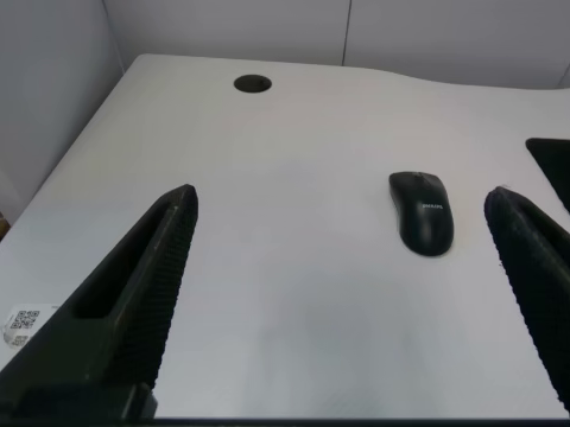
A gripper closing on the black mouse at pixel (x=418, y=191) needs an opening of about 50 mm.
